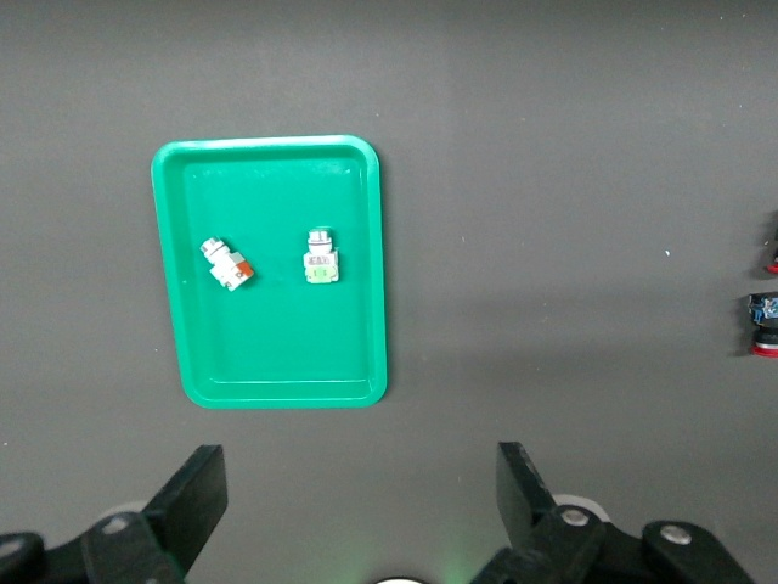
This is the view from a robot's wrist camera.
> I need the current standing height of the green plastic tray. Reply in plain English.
Its top is 2.8 cm up.
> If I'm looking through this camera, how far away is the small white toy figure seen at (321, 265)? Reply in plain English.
55.8 cm from the camera.
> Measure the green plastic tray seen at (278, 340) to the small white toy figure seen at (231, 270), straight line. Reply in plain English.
Roughly 11.2 cm.
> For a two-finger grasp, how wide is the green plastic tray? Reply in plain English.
Probably around 26.3 cm.
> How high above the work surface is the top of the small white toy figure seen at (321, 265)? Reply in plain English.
Its top is 2.9 cm up.
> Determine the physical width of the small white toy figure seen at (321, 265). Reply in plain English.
I'd estimate 3.9 cm.
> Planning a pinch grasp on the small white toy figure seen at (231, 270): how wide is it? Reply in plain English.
Just about 3.9 cm.
